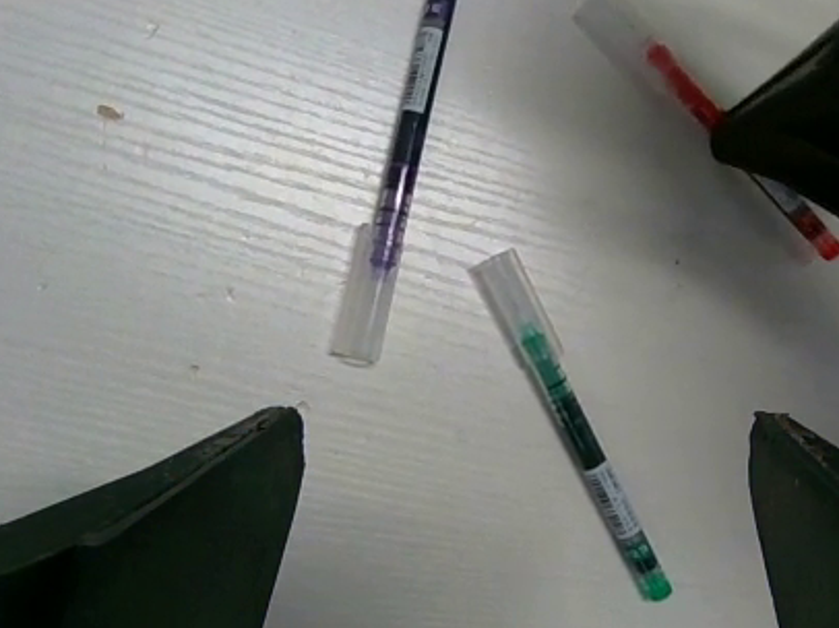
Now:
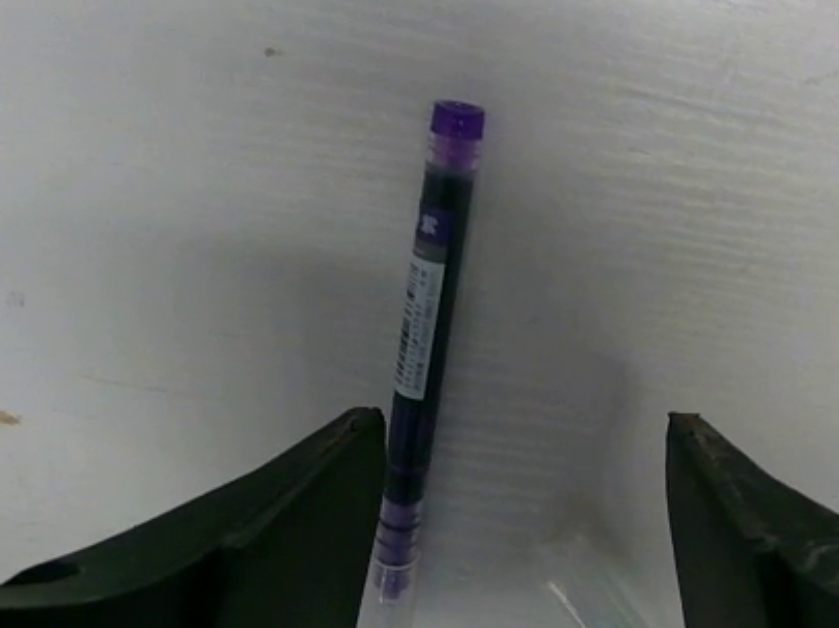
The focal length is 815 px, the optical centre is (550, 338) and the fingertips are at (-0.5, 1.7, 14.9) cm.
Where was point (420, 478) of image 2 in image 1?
[413, 175]
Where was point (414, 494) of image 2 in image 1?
[408, 185]
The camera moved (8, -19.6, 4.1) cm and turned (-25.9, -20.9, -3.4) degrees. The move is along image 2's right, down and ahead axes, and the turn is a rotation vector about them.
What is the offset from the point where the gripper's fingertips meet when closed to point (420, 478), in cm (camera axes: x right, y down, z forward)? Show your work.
Same point in image 1: (413, 175)
Lens distortion: small
With the camera's turn undone = (413, 175) rotated by (25.9, 20.9, 3.4) degrees = (748, -289)
Disparity in y = -289 - 478 = -767 px
Pixels from centre = -289 - 338 = -627 px
Depth = (focal length * move down - pixels from centre * move ahead) / disparity = (815 * (-19.6) - (-627) * 4.1) / (-767) = (-15974 - (-2570.7)) / (-767) = -13403.3 / (-767) = 17.5 cm
Right of the camera = (x - centre x) * depth / focal length = (420 - 550) * 17.5 / 815 = -2.8 cm
Down from the camera = (y - centre y) * depth / focal length = (478 - 338) * 17.5 / 815 = 3.0 cm
Offset = (right, down, depth) - fingertips = (-2.8, 3.0, 17.5) - (-0.5, 1.7, 14.9) = (-2.3, 1.3, 2.6) cm
Between the fingers? no
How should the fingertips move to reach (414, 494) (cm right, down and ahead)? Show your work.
Same point in image 1: (408, 185)
Lens distortion: small
With the camera's turn undone = (408, 185) rotated by (25.9, 20.9, 3.4) degrees = (741, -273)
Disparity in y = -273 - 494 = -767 px
Pixels from centre = -273 - 338 = -611 px
Depth = (focal length * move down - pixels from centre * move ahead) / disparity = (815 * (-19.6) - (-611) * 4.1) / (-767) = (-15974 - (-2505.1)) / (-767) = -13468.9 / (-767) = 17.6 cm
Right of the camera = (x - centre x) * depth / focal length = (414 - 550) * 17.6 / 815 = -2.9 cm
Down from the camera = (y - centre y) * depth / focal length = (494 - 338) * 17.6 / 815 = 3.4 cm
Offset = (right, down, depth) - fingertips = (-2.9, 3.4, 17.6) - (-0.5, 1.7, 14.9) = (-2.4, 1.7, 2.7) cm
Between the fingers? no
